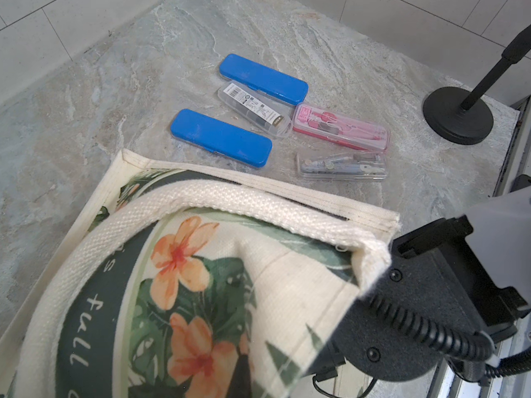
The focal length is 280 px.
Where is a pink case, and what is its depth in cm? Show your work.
Pixel: (321, 123)
Endpoints: (294, 115), (387, 143)
Size in the image = √((387 - 294)² + (143 - 115)²) = 97 px
True size ≈ 15.6 cm
Distance from the camera = focal length · true size / size in the image = 280 · 15.6 / 97 = 45.0 cm
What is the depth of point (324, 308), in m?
0.082
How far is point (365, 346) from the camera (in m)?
0.131
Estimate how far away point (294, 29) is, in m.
0.573
